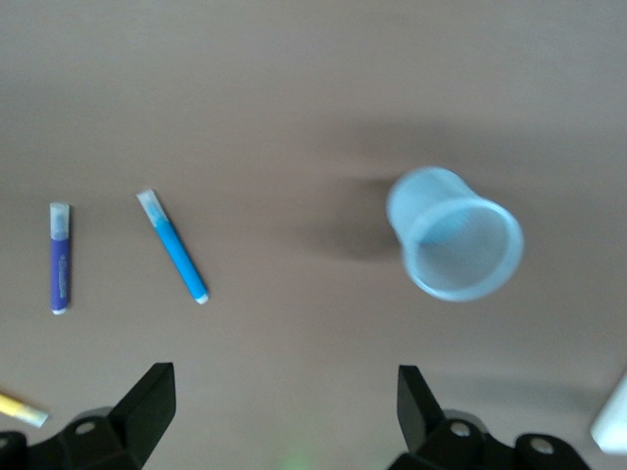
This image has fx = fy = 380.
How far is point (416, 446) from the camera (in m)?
0.121
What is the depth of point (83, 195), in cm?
36.8
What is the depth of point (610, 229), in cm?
40.3
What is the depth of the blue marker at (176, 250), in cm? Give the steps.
Actual span ≈ 13.5 cm
Endpoints: (143, 191), (205, 302)
Apparent span = √((205 − 143)² + (302 − 191)²) = 127 px
Distance = focal length × actual span ÷ apparent span = 380 × 13.5 ÷ 127 = 40.4 cm
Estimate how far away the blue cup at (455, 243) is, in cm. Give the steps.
Actual span ≈ 13.2 cm
Endpoints: (388, 196), (508, 280)
Apparent span = √((508 − 388)² + (280 − 196)²) = 146 px
Distance = focal length × actual span ÷ apparent span = 380 × 13.2 ÷ 146 = 34.4 cm
